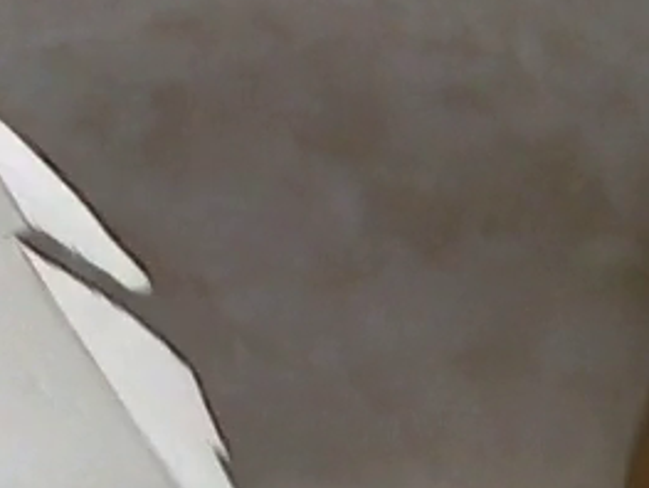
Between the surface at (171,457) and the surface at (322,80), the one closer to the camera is the surface at (171,457).
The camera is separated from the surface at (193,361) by 288 mm.
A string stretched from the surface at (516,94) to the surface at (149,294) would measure 135 mm.
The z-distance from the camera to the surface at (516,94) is 322 mm.
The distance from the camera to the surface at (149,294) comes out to 301 mm.
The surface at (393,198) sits 308 mm from the camera.
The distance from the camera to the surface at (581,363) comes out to 275 mm.
